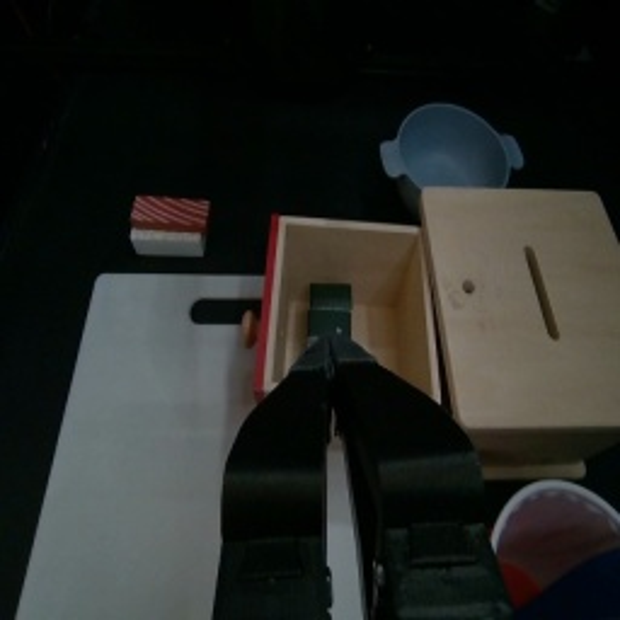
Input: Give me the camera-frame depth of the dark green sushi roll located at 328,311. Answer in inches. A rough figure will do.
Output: Its depth is about 13 inches.
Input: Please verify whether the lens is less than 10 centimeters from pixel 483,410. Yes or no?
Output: No
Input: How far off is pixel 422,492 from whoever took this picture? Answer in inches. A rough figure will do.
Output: Roughly 3 inches.
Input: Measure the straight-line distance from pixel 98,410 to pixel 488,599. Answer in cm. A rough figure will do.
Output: Somewhere around 34 centimeters.
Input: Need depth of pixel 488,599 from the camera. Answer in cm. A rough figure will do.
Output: Around 6 centimeters.
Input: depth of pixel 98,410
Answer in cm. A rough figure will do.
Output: Maybe 33 centimeters.
